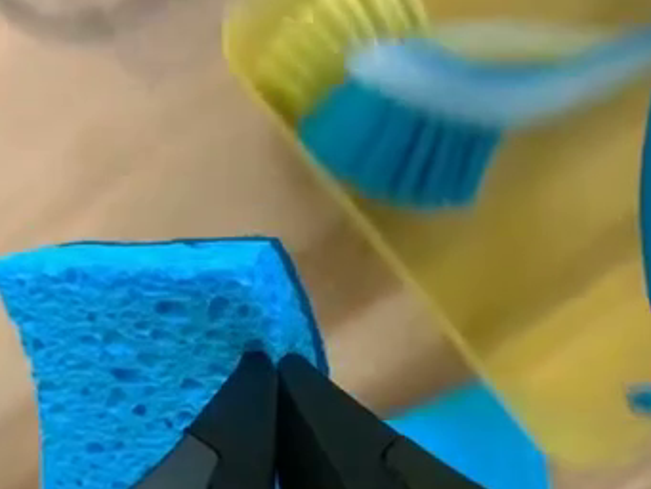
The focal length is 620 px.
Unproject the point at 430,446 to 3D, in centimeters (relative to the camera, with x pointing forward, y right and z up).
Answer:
(25.9, 4.2, -8.3)

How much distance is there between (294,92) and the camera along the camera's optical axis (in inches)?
8.38

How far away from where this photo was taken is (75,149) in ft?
0.841

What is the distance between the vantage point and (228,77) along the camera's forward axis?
258 millimetres

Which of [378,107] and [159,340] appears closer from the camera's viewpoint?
[159,340]

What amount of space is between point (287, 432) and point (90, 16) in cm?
22.7

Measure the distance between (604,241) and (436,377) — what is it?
8.7 centimetres

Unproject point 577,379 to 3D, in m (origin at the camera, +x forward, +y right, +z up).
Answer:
(0.274, 0.103, -0.057)

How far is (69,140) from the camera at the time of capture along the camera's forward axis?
0.839ft

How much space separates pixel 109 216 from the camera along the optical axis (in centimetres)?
25.9

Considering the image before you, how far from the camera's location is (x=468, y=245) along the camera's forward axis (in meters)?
0.267

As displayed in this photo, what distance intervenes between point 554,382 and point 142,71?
0.217 metres

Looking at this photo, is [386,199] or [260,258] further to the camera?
[386,199]

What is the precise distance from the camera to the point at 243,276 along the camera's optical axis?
109 millimetres

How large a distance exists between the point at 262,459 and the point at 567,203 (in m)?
0.230

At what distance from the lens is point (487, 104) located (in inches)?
8.32

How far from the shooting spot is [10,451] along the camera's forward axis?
0.263 metres

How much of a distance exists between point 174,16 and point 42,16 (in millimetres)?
57

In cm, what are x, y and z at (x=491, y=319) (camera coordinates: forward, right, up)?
(26.9, 6.7, -3.2)

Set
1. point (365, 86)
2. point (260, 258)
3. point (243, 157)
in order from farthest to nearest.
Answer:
point (243, 157), point (365, 86), point (260, 258)

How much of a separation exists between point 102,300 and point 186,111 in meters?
0.159

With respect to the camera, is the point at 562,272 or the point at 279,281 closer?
the point at 279,281

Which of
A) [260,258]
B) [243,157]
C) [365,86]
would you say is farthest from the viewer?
[243,157]
